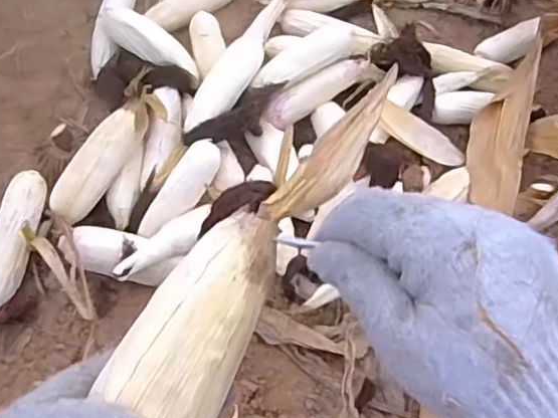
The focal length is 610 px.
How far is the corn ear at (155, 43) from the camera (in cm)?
99.4
